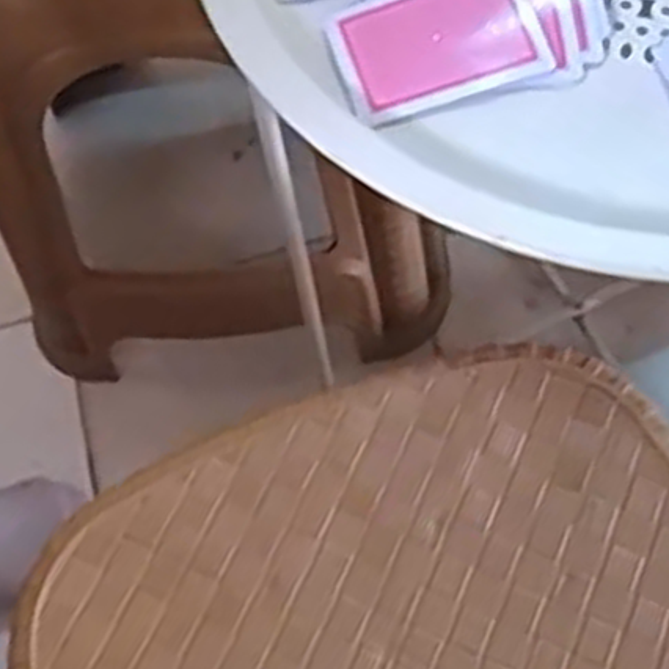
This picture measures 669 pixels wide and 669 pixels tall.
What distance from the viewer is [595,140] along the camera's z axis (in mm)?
441

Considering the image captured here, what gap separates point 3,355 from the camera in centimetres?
97.1

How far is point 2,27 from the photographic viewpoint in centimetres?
63.3

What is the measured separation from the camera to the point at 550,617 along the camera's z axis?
412mm

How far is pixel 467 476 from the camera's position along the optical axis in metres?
0.438

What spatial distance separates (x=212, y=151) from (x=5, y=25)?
0.437 metres

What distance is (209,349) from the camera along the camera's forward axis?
0.937m

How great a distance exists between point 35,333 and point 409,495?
0.590 metres

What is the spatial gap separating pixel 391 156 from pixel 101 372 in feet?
1.881

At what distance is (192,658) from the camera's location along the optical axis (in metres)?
0.418

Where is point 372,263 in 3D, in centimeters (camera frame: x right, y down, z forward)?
(2.9, -5.5, 85.6)

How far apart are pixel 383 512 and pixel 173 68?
0.735m

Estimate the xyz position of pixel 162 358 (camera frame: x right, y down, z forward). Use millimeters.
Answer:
(-143, 19, 949)

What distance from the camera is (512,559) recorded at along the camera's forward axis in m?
0.422

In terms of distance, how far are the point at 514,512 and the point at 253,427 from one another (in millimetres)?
105

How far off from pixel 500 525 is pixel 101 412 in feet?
1.942

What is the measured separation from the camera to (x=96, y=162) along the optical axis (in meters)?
1.087

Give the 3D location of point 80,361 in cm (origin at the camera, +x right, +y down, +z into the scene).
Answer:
(-21.1, 2.1, 95.1)
